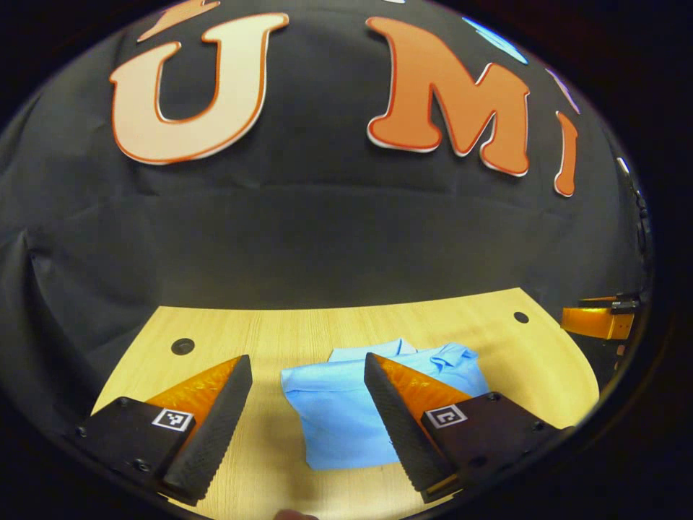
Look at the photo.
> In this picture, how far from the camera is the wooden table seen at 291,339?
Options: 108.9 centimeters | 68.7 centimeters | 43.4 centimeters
43.4 centimeters
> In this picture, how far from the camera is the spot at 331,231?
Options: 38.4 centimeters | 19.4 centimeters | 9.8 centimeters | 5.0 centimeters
38.4 centimeters
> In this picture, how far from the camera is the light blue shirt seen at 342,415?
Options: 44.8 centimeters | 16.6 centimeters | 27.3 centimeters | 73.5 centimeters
27.3 centimeters
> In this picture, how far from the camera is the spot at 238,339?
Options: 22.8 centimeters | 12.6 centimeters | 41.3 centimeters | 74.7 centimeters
41.3 centimeters
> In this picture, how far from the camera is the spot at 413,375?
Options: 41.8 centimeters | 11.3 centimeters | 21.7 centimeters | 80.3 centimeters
11.3 centimeters
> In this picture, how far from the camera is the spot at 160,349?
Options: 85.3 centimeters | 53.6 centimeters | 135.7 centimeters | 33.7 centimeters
33.7 centimeters
